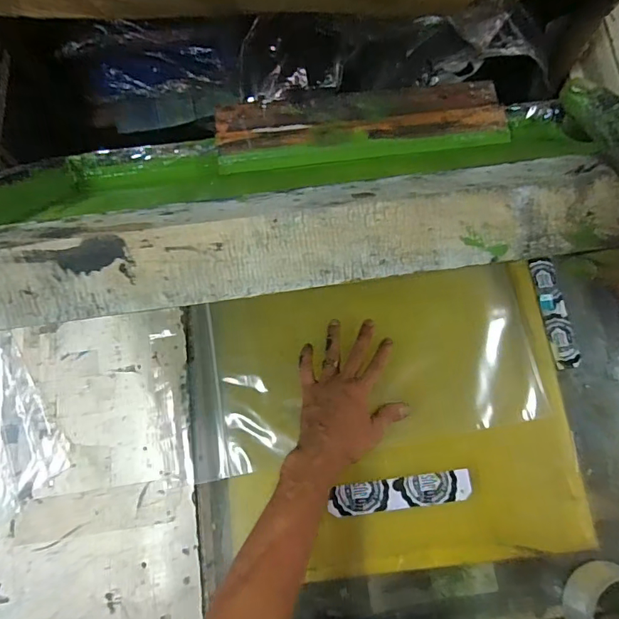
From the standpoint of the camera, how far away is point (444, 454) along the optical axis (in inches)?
20.39

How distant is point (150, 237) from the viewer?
18.4 centimetres

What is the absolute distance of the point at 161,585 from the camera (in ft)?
1.608

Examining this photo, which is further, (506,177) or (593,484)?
(593,484)

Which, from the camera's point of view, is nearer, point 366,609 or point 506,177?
point 506,177

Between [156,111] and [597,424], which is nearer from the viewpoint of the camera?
[597,424]

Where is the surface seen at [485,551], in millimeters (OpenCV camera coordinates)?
(201, 277, 517)

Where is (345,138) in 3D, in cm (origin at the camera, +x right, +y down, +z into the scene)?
(4.3, -19.7, 53.9)

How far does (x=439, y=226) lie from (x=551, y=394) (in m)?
0.443

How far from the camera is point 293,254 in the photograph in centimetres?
19.0

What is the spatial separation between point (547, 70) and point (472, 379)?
1.770 feet

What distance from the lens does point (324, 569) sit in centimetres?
51.3

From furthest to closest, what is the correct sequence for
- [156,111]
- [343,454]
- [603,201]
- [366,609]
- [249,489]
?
1. [156,111]
2. [366,609]
3. [249,489]
4. [343,454]
5. [603,201]

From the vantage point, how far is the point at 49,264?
0.186 m

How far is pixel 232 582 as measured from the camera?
14.44 inches

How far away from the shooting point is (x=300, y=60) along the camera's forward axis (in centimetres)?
72.6

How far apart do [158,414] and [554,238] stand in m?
0.473

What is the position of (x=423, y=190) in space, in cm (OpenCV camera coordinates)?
(4.5, -4.7, 18.3)

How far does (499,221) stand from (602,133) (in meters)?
0.048

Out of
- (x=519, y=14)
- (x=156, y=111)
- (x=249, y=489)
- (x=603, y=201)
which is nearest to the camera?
(x=603, y=201)

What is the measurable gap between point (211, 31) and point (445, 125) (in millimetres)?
446

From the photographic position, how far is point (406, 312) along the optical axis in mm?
560

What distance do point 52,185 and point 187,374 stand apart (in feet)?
0.871
